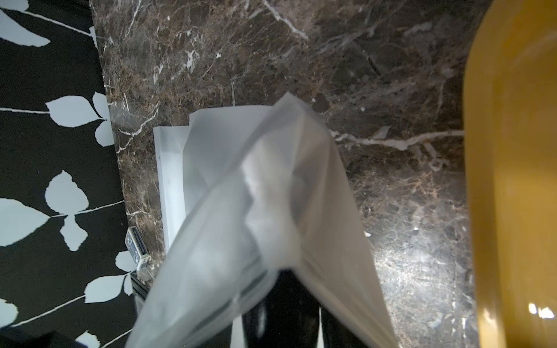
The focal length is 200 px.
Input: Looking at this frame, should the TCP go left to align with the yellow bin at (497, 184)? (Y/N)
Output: N.
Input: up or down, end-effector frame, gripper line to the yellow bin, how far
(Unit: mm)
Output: 53 mm up.
